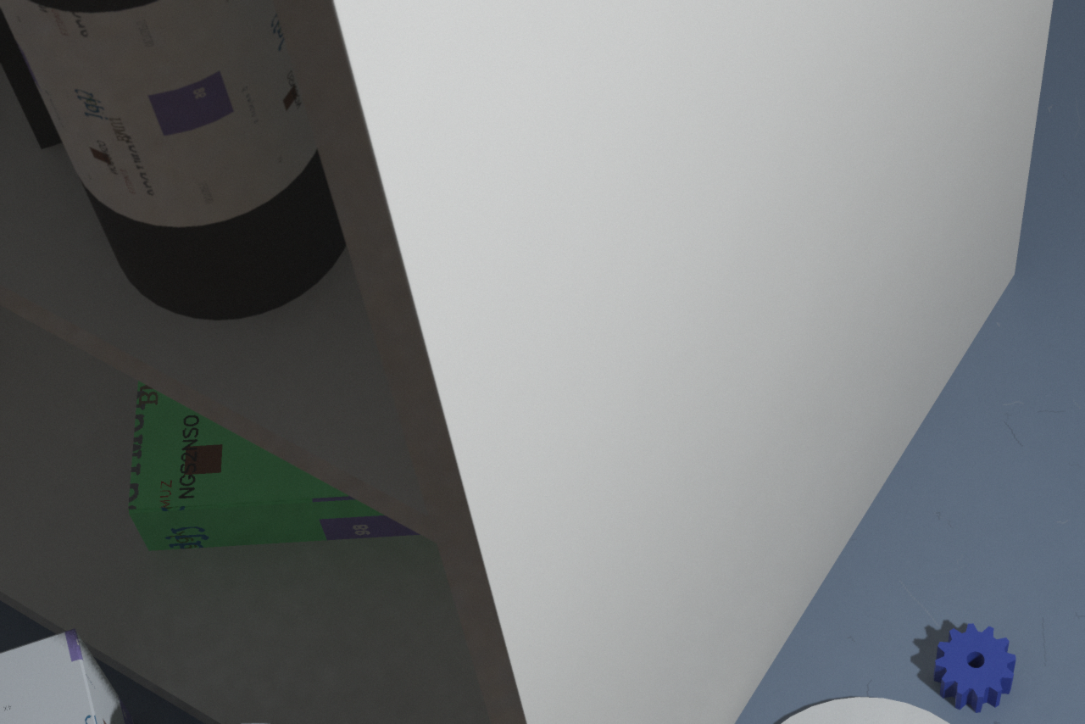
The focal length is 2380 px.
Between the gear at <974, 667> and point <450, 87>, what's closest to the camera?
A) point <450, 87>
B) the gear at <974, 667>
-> A
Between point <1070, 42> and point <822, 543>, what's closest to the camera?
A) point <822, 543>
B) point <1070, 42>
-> A
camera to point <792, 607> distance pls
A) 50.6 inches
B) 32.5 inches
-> B
